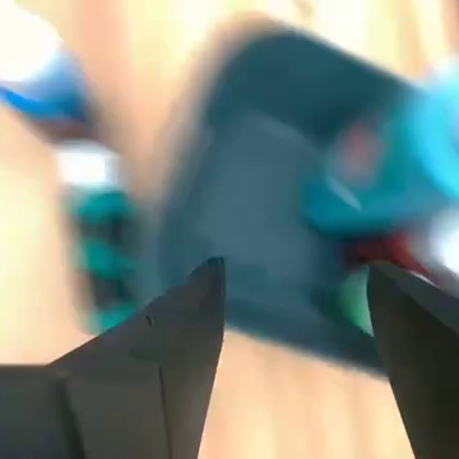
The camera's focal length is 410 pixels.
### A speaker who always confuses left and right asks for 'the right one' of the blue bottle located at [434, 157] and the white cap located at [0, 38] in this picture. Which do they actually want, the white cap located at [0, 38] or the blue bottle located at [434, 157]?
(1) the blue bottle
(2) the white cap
(2)

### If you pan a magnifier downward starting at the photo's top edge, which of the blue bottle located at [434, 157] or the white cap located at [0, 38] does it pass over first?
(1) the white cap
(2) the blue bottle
(1)

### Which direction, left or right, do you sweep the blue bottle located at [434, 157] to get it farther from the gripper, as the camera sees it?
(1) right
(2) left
(1)

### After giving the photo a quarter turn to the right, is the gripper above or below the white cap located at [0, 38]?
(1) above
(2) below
(2)

